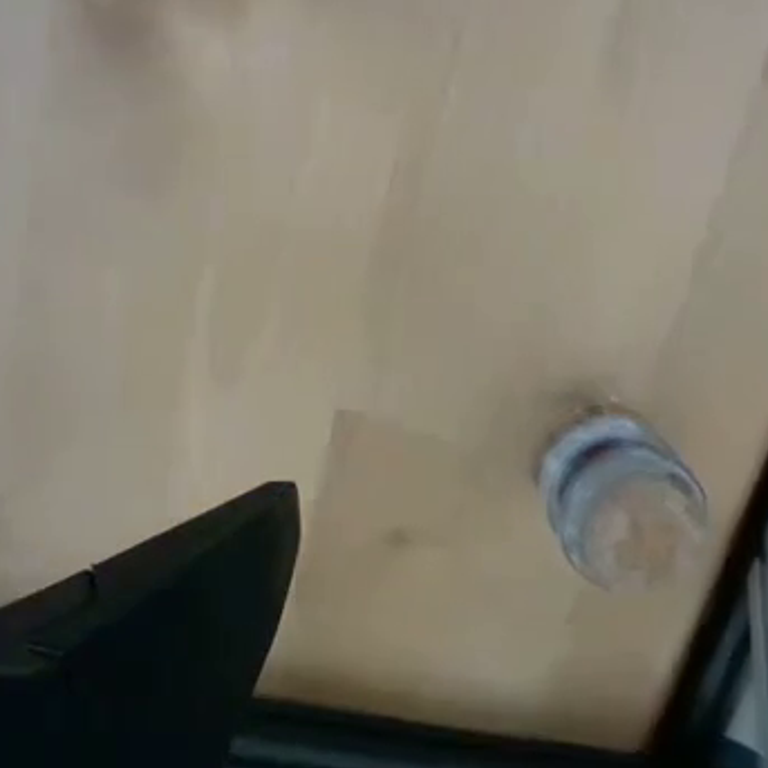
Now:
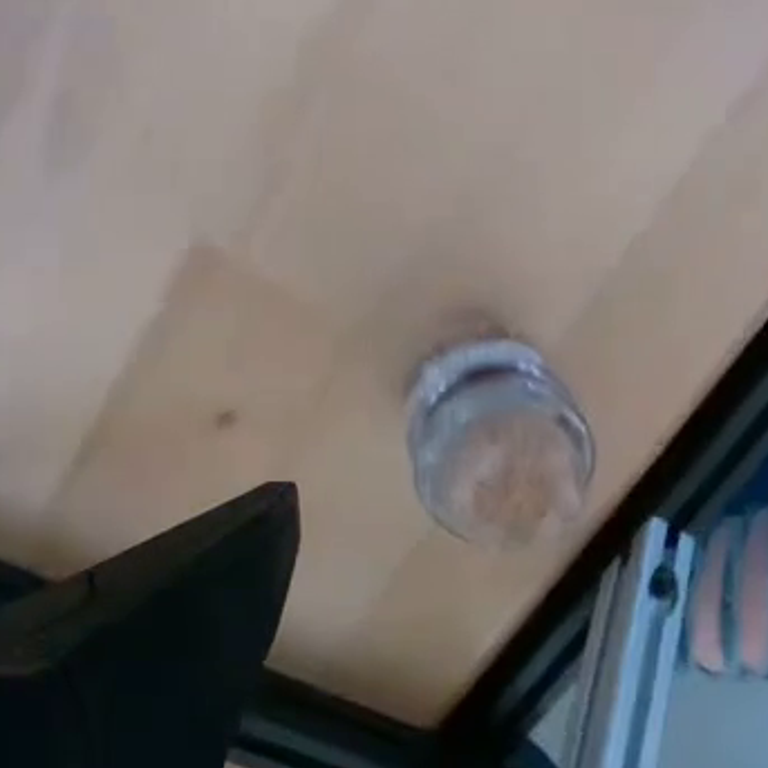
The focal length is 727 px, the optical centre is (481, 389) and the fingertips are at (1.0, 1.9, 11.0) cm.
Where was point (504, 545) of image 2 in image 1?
[650, 584]
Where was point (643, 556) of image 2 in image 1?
out of view
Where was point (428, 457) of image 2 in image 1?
[569, 531]
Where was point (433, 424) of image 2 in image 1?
[565, 503]
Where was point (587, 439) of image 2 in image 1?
[695, 485]
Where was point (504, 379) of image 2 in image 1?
[611, 454]
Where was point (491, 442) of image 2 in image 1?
[616, 508]
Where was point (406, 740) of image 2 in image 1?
[625, 765]
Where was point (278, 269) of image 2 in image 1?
[407, 413]
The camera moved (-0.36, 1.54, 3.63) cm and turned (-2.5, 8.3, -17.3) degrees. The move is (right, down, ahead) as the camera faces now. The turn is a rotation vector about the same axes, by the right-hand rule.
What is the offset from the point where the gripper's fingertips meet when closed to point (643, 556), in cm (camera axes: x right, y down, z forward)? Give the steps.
Same point in image 1: out of view, so can't triangulate
Estimated depth ~ 22.0 cm
Right of the camera = (x - centre x) * depth / focal length = (643 - 481) * 22.0 / 727 = 4.9 cm
Down from the camera = (y - centre y) * depth / focal length = (556 - 389) * 22.0 / 727 = 5.1 cm
Offset = (right, down, depth) - fingertips = (4.9, 5.1, 22.0) - (1.0, 1.9, 11.0) = (3.9, 3.2, 11.0) cm
Would the fingertips close on that exact spot? no
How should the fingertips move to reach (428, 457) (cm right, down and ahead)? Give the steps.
Same point in image 1: (569, 531)
Lens distortion: small
With the camera's turn undone = (569, 531) rotated by (2.5, -8.3, 17.3) degrees = (424, 502)
Parallax in y = 502 - 457 = 45 px
Pixels from centre = 502 - 389 = 113 px
Depth = (focal length * move down - pixels from centre * move ahead) / parallax = (727 * 1.54 - 113 * 3.63) / 45 = (1119.58 - 410.19) / 45 = 709.39 / 45 = 15.8 cm
Right of the camera = (x - centre x) * depth / focal length = (428 - 481) * 15.8 / 727 = -1.2 cm
Down from the camera = (y - centre y) * depth / focal length = (457 - 389) * 15.8 / 727 = 1.5 cm
Offset = (right, down, depth) - fingertips = (-1.2, 1.5, 15.8) - (1.0, 1.9, 11.0) = (-2.2, -0.4, 4.8) cm
Would the fingertips close on that exact spot? no
